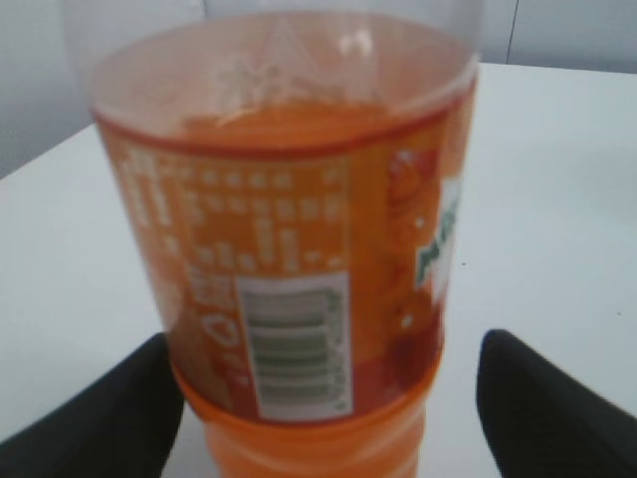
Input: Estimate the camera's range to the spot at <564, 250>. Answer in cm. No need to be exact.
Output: Approximately 29 cm
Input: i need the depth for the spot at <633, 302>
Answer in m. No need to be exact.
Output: Approximately 0.25 m
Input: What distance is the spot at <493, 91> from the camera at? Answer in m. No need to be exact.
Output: Approximately 0.48 m
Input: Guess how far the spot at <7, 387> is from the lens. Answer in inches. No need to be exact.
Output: Approximately 9 in
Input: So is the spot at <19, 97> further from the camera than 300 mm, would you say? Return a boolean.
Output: True
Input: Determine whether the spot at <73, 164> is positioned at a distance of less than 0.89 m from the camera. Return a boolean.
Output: True
